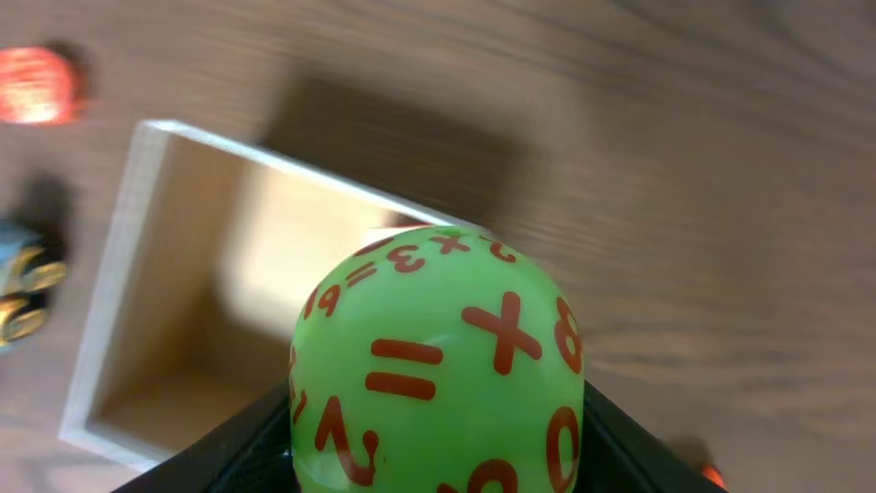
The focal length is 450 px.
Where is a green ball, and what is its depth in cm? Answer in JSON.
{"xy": [435, 374], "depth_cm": 6.7}
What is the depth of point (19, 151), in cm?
34.7
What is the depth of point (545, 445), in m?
0.07
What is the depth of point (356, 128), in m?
0.32
